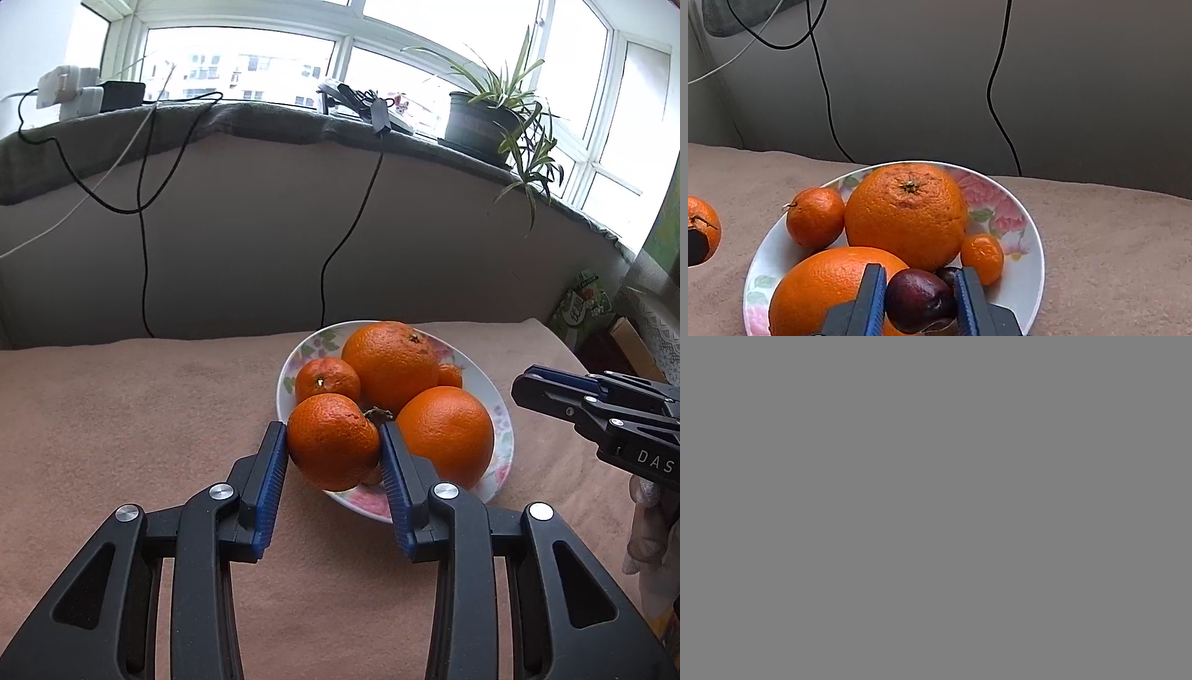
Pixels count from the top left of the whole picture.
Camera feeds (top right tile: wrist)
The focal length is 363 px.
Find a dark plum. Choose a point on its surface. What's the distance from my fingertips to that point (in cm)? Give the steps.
Where the fingertips would meet: at (918, 285), depth ≈ 12.9 cm
Dark plum: at (918, 301), depth ≈ 10.8 cm
Ahead = object depth - fingertip depth = 10.8 - 12.9 = -2.1 cm
Right of the fingertips ≈ 0.0 cm
Down from the fingertips ≈ -0.1 cm
Total distance = √(ahead² + right² + down²) = √((-2.1)² + 0.0² + (-0.1)²) = 2.1 cm
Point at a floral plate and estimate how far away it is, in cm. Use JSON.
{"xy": [1023, 278], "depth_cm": 18.1}
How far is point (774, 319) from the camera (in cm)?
15.0
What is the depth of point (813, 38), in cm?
41.5
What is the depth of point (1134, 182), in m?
0.384
